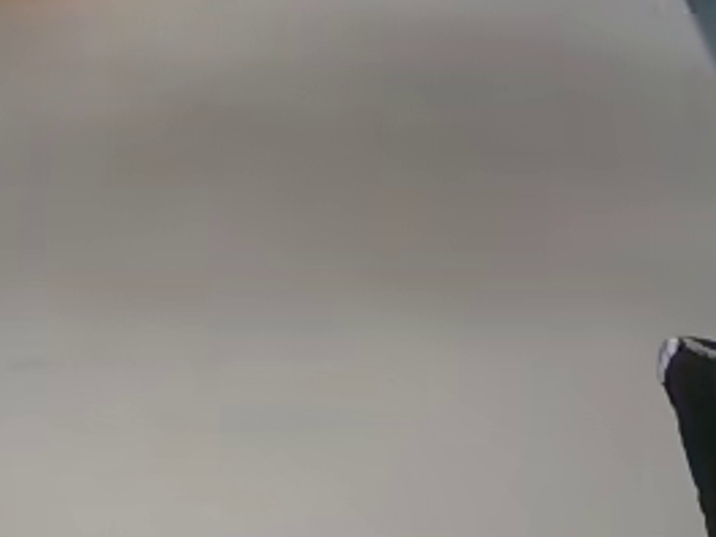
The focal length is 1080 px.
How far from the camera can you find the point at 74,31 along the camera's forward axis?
322 mm

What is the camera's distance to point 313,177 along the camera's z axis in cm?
28.3

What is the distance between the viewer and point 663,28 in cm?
33.2

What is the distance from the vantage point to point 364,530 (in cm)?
21.4

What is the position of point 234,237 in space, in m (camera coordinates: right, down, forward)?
(-0.031, -0.008, 0.268)

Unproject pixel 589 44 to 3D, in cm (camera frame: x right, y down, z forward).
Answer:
(6.6, -6.5, 32.5)

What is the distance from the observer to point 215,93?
304 millimetres

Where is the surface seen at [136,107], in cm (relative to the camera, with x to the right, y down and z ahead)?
(-6.3, -4.6, 30.0)

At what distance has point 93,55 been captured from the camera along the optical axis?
12.36 inches

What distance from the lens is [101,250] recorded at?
263 mm

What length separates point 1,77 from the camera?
0.307 meters

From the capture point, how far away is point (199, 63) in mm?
313
